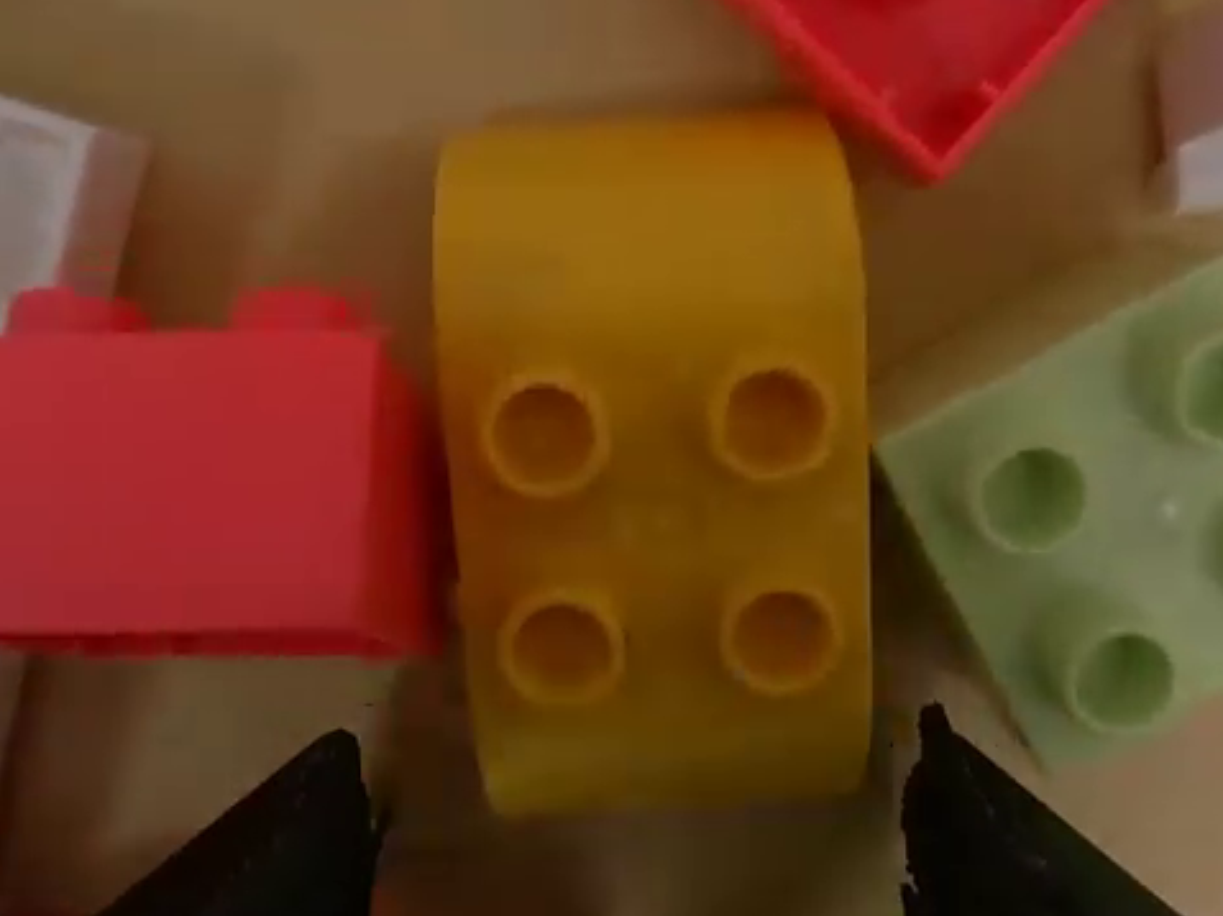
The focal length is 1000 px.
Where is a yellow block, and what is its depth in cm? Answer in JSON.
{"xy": [669, 472], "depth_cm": 7.4}
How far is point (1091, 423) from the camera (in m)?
0.076
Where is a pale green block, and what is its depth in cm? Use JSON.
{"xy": [1144, 497], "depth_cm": 7.6}
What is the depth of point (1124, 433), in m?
0.076
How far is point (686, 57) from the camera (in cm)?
9.1
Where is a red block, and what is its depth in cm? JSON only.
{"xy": [147, 492], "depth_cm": 6.6}
